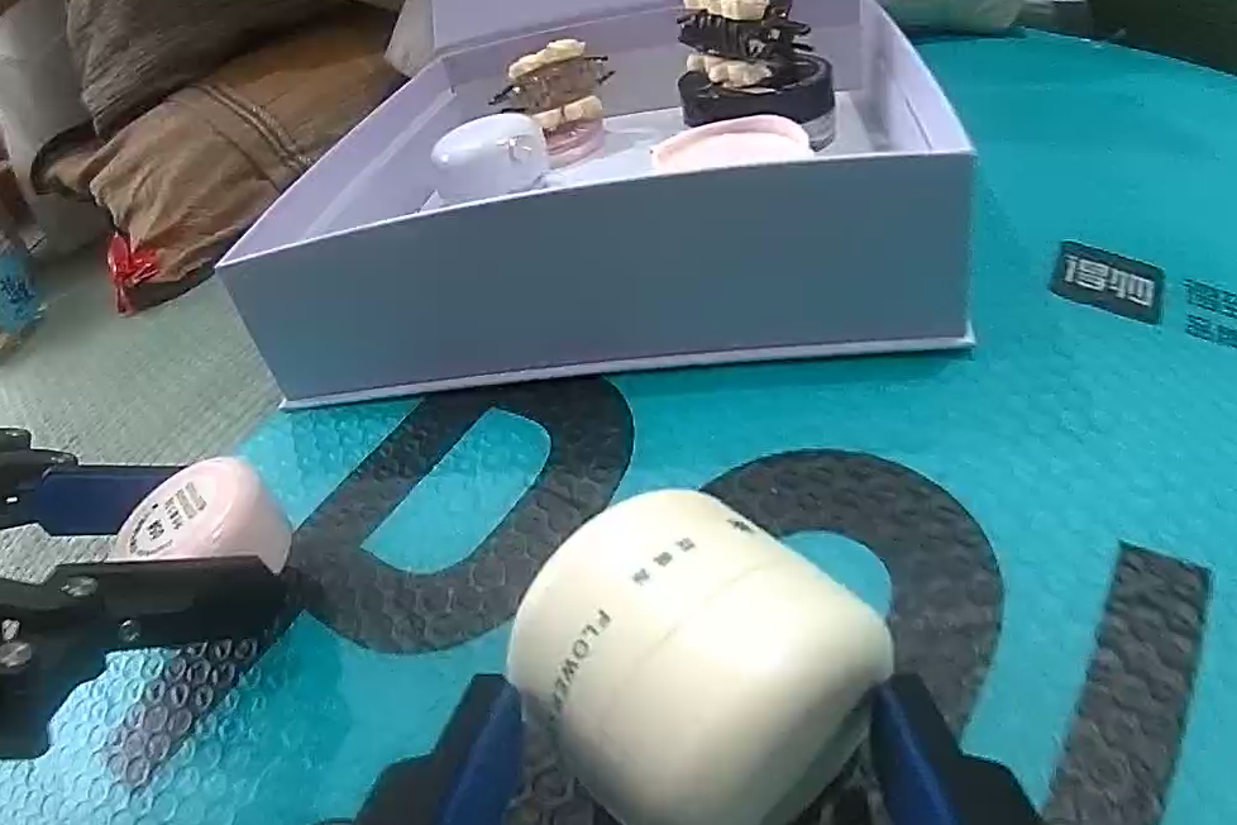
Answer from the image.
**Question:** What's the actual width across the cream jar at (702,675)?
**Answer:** Close to 5.7 centimeters.

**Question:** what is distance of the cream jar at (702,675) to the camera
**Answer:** 10.2 centimeters or so.

